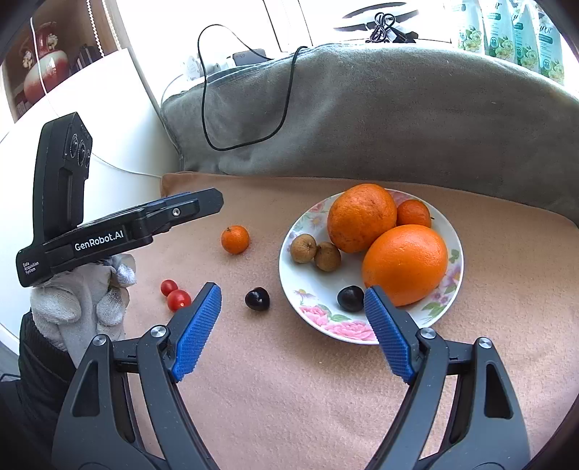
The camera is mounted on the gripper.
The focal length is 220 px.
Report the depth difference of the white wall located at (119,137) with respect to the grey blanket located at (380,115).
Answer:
5.1in
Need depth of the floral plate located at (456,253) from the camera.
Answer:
6.5in
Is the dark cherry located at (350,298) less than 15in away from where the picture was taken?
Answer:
yes
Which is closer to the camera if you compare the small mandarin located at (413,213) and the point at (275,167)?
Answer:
the small mandarin located at (413,213)
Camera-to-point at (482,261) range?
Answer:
6.7in
